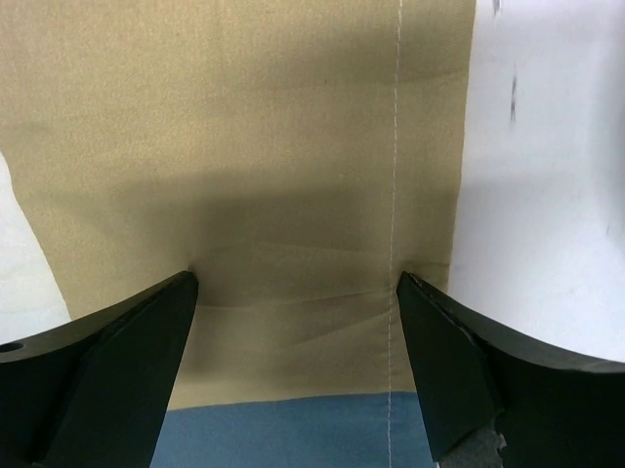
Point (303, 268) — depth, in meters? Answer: Approx. 0.145 meters.
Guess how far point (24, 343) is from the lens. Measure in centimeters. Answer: Approx. 7.9 centimeters.
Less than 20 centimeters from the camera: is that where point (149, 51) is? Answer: Yes.
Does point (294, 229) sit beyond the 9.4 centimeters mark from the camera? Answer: Yes.
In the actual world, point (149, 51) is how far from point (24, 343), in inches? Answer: Approx. 3.4 inches.
